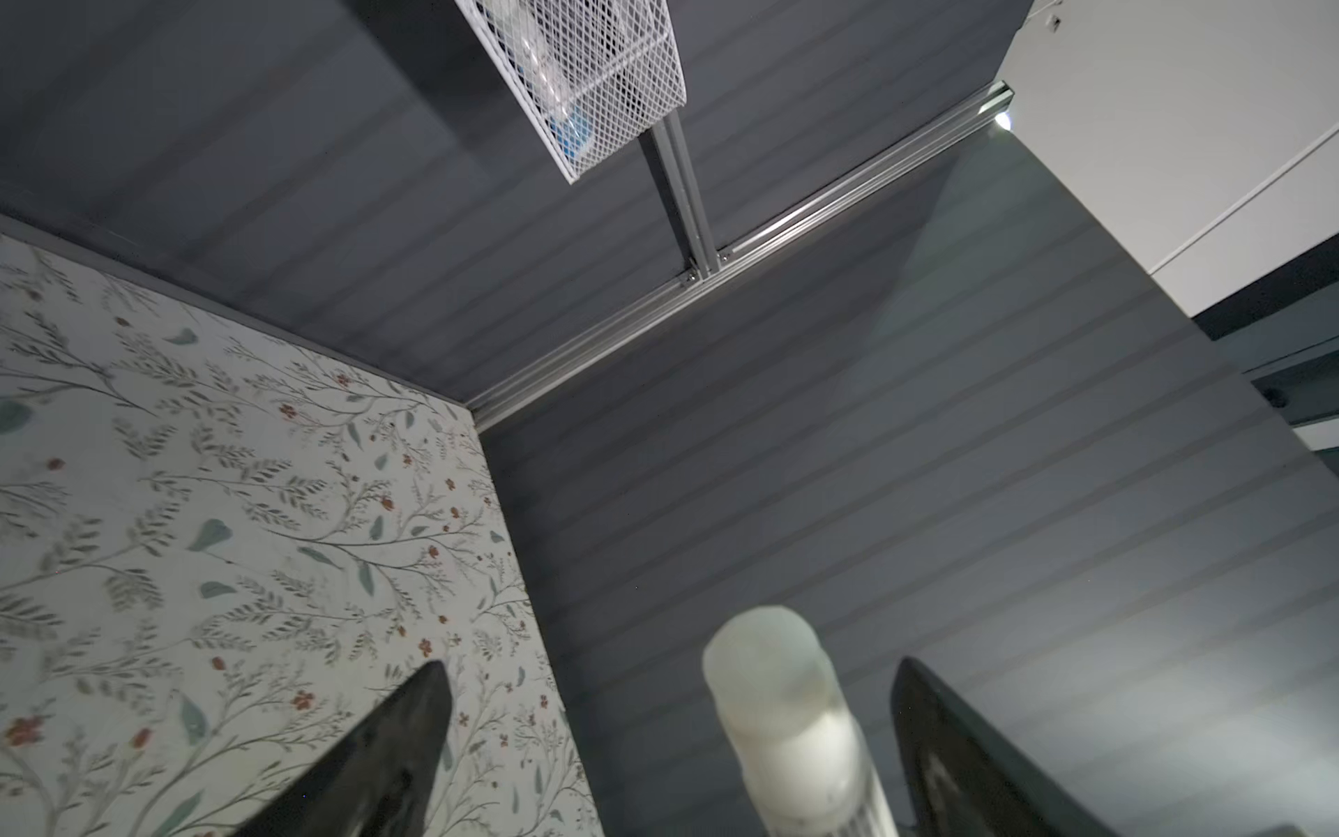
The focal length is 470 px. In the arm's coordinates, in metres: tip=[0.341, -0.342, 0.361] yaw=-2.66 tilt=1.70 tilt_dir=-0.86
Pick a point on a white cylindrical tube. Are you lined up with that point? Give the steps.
White cylindrical tube: at (792, 730)
Spot straight below the gripper: (666, 690)
Gap right in the image ≈ 0.006 m
Gap up in the image ≈ -0.016 m
Image right, in the arm's axes = (cos(yaw), sin(yaw)) = (cos(-2.66), sin(-2.66)) = (-0.886, -0.463)
Image up, in the arm's axes = (-sin(yaw), cos(yaw)) = (0.463, -0.886)
Move = gap right × image right + gap up × image up = 0.006 × (-0.886, -0.463) + (-0.016) × (0.463, -0.886) = (-0.013, 0.011) m
Target = tip + move = (0.341, -0.342) + (-0.013, 0.011) = (0.328, -0.331) m
Length of the move = √((-0.013)² + 0.011²) = 0.017 m
Lined up (within 0.02 m)? 0.017 < 0.02, so yes
